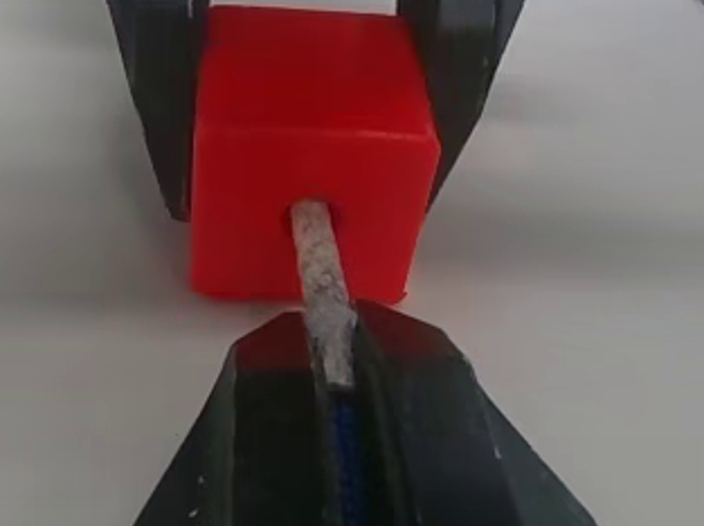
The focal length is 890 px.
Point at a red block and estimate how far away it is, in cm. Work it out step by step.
Location: (311, 109)
Edges: (194, 149), (434, 164)
Span in pixels = √((434 - 194)² + (164 - 149)²) = 240 px
Physical span ≈ 2.8 cm
Depth = focal length · physical span / span in pixels = 890 · 2.8 / 240 = 10.4 cm
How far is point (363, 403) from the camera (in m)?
0.079
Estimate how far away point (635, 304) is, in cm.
12.3
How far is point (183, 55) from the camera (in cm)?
11.1
